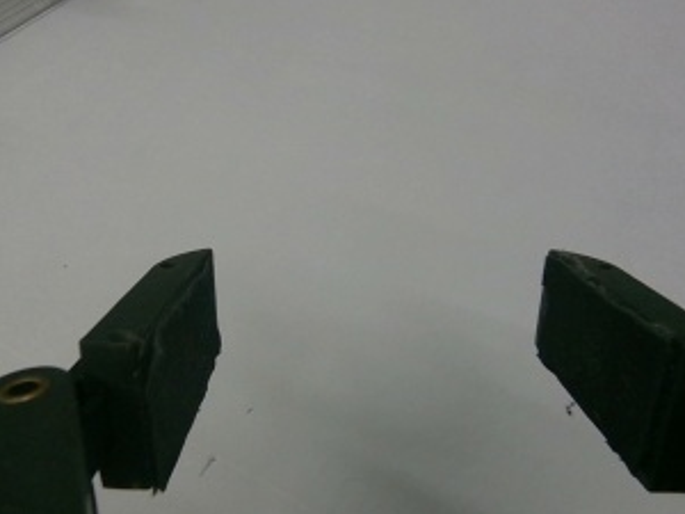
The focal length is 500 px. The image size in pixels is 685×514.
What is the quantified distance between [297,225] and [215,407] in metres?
0.077

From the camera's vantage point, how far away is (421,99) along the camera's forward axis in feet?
0.798

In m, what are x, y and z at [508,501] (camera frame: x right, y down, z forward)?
(0.044, 0.065, 0.134)

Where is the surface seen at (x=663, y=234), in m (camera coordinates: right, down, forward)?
(0.119, -0.009, 0.185)

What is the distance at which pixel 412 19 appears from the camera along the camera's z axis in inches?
11.44

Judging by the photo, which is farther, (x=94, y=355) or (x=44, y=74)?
(x=44, y=74)

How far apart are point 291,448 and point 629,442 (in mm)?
95

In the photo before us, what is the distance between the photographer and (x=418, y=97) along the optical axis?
0.244m

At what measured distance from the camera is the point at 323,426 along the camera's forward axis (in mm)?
149

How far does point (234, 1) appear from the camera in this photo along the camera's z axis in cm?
32.1

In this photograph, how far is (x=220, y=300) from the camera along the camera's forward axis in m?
0.179

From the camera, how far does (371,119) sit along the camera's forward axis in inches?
9.28

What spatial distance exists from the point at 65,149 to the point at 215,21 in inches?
5.09

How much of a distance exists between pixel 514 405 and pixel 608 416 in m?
0.073

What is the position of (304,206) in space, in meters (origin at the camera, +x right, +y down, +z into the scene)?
(-0.016, -0.021, 0.204)

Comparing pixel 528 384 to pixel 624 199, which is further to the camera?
pixel 624 199

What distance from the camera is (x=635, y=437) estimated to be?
7.4 cm

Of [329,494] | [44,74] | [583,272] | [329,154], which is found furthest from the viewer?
[44,74]

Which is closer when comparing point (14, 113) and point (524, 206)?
point (524, 206)

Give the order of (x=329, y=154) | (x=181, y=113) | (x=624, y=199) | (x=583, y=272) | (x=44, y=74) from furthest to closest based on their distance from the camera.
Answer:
(x=44, y=74) > (x=181, y=113) > (x=329, y=154) > (x=624, y=199) > (x=583, y=272)

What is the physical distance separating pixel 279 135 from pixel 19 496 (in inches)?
7.96

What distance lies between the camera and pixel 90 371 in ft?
0.213

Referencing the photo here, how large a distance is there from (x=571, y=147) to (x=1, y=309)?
23.8cm
